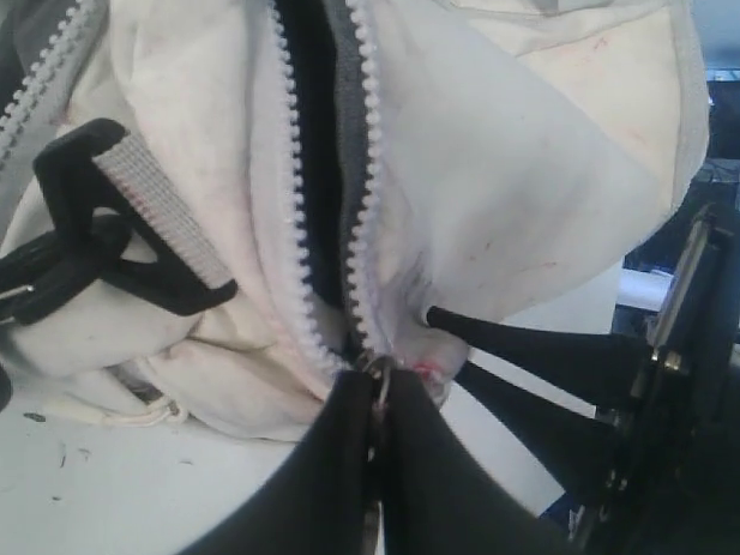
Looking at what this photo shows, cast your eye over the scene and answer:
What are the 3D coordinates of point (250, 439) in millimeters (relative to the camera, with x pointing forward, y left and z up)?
(332, 66, -89)

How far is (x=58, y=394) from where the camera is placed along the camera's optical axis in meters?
0.248

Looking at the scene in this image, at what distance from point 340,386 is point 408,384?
0.012 meters

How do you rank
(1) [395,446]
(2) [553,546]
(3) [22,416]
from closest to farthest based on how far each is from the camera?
1. (2) [553,546]
2. (1) [395,446]
3. (3) [22,416]

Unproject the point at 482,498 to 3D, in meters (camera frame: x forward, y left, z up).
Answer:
(0.075, -0.014, -0.027)

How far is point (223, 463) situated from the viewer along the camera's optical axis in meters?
0.320

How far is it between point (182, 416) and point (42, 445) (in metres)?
0.062

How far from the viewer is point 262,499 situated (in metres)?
0.074

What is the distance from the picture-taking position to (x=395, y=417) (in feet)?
0.316

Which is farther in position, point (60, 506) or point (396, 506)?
point (60, 506)

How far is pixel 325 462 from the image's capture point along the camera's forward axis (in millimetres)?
83

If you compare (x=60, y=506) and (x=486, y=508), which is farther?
(x=60, y=506)

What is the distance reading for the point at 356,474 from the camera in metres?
0.082

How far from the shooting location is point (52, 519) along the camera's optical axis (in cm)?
25.6

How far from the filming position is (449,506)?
0.073 metres

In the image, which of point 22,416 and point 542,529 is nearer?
point 542,529

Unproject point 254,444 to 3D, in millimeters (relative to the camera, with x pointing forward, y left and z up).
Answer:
(335, 64, -92)

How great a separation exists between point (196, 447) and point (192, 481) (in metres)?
0.018

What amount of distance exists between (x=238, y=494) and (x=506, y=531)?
0.294 m

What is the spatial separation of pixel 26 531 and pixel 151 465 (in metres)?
0.055

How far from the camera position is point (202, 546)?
0.207 feet

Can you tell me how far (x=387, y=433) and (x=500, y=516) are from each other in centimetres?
3.0

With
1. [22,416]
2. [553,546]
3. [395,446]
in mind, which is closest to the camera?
[553,546]
